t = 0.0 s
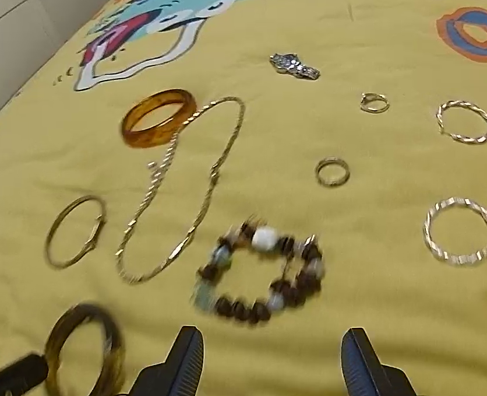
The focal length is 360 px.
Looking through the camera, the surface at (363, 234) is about 0.175 m away.
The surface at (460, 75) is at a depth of 0.232 m.
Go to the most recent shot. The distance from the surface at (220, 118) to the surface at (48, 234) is 0.179 m.
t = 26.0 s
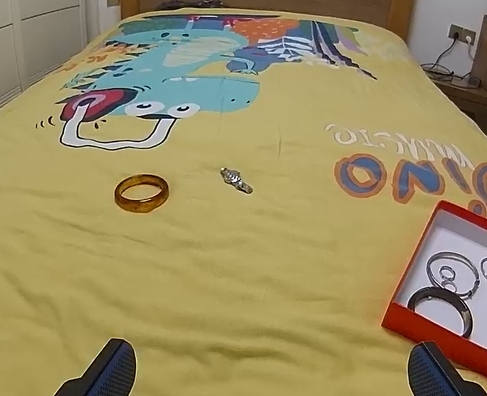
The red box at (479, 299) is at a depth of 0.328 m.
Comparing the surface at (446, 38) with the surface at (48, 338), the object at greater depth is the surface at (446, 38).
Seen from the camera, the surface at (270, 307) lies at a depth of 0.328 m.
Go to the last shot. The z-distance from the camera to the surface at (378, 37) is 1.380 m.
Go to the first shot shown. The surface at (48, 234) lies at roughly 0.284 m from the camera.
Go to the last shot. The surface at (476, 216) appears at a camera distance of 0.396 m.
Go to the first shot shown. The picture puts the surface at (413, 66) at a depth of 0.255 m.
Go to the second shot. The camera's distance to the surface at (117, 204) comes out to 0.459 m.
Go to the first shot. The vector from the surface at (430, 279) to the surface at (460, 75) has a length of 0.180 m.
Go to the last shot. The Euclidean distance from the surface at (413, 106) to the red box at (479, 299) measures 0.661 m.
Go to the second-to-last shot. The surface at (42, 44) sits 1.267 m from the camera.
